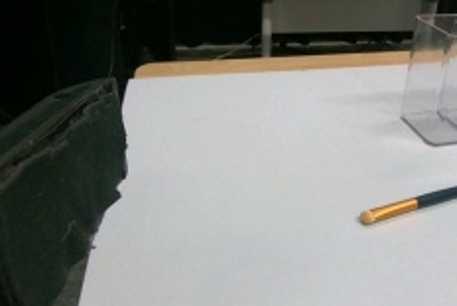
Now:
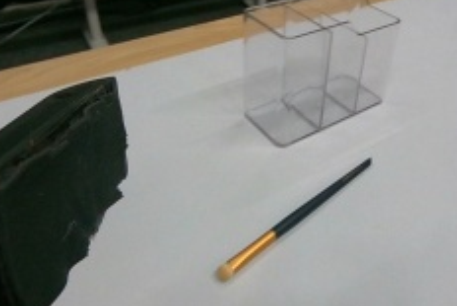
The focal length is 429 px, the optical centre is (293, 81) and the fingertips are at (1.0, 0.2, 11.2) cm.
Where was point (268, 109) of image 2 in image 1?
[424, 116]
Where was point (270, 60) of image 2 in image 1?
[430, 83]
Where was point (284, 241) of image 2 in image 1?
[426, 212]
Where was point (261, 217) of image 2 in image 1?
[406, 189]
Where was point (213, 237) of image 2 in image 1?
[360, 193]
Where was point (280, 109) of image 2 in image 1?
[435, 118]
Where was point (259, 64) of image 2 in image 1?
[419, 84]
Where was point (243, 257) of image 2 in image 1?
[385, 210]
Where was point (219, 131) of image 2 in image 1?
[376, 124]
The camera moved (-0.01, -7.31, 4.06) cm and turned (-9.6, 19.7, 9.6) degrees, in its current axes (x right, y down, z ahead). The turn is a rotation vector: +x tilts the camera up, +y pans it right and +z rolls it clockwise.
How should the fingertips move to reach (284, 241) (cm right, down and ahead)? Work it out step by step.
Same point in image 1: (426, 212)
Lens distortion: small
Without the rotation = (426, 212) rotated by (9.6, -19.7, -9.6) degrees = (285, 122)
Parallax in y = 122 - 241 = -119 px
Pixels from centre = 122 - 81 = 41 px
Depth = (focal length * move down - pixels from centre * move ahead) / parallax = (429 * (-7.31) - 41 * 4.06) / (-119) = (-3135.99 - 166.46) / (-119) = -3302.45 / (-119) = 27.8 cm
Right of the camera = (x - centre x) * depth / focal length = (284 - 293) * 27.8 / 429 = -0.6 cm
Down from the camera = (y - centre y) * depth / focal length = (241 - 81) * 27.8 / 429 = 10.4 cm
From the fingertips = (right, down, depth) - fingertips = (-0.6, 10.4, 27.8) - (1.0, 0.2, 11.2) = (-1.6, 10.2, 16.6) cm
Would closing now pinch that exact spot? no
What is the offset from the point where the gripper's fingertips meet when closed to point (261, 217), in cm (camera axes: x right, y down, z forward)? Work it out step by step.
Same point in image 1: (406, 189)
Lens distortion: small
Without the rotation = (406, 189) rotated by (9.6, -19.7, -9.6) degrees = (265, 105)
Parallax in y = 105 - 217 = -112 px
Pixels from centre = 105 - 81 = 24 px
Depth = (focal length * move down - pixels from centre * move ahead) / parallax = (429 * (-7.31) - 24 * 4.06) / (-112) = (-3135.99 - 97.44) / (-112) = -3233.43 / (-112) = 28.9 cm
Right of the camera = (x - centre x) * depth / focal length = (261 - 293) * 28.9 / 429 = -2.2 cm
Down from the camera = (y - centre y) * depth / focal length = (217 - 81) * 28.9 / 429 = 9.2 cm
From the fingertips = (right, down, depth) - fingertips = (-2.2, 9.2, 28.9) - (1.0, 0.2, 11.2) = (-3.2, 9.0, 17.7) cm
Would closing now pinch that exact spot? no
